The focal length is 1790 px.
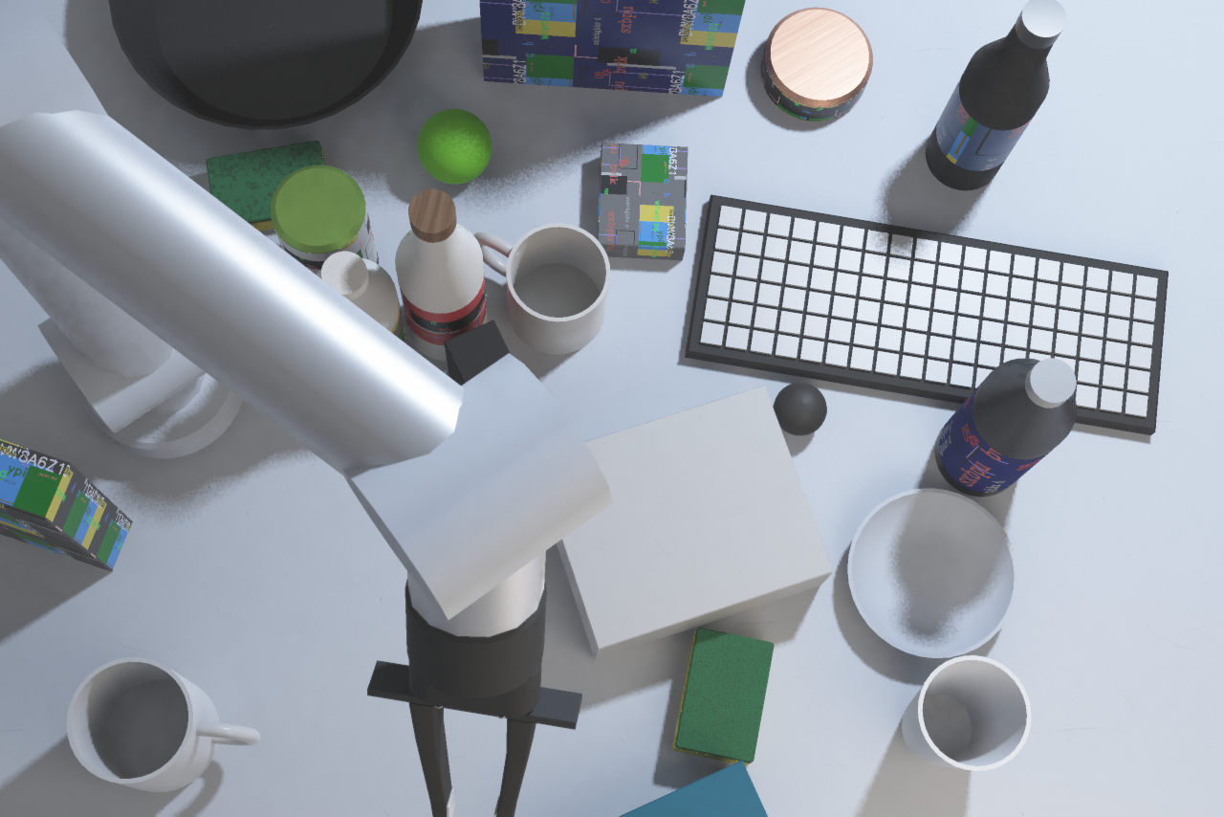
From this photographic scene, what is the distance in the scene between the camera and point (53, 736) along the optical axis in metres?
1.264

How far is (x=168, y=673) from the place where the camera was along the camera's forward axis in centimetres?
117.5

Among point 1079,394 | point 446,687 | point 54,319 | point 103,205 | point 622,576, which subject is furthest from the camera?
point 1079,394

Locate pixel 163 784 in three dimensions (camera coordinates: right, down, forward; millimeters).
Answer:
(-303, 254, 1211)

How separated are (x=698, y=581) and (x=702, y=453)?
0.301 feet

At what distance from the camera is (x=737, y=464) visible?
127.6 centimetres

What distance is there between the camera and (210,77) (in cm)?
139.6

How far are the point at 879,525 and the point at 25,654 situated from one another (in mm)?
622

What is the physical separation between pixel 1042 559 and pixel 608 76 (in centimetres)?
49.4

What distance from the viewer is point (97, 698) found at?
1.214 meters

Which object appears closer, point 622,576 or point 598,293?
point 622,576

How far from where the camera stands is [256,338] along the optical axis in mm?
809

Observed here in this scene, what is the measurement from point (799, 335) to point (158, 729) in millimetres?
548

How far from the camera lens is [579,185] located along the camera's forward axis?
1.390 metres

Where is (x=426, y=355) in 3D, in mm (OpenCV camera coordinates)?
(-139, -40, 1347)

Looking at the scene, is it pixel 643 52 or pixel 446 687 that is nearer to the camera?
pixel 446 687

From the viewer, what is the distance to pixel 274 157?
1.359m
